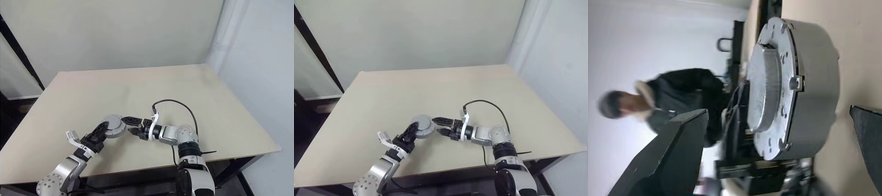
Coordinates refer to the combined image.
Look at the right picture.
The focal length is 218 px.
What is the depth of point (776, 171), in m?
0.179
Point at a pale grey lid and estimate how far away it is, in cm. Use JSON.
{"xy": [768, 97], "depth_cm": 11.2}
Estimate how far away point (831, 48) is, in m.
0.110
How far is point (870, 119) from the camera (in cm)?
8.8
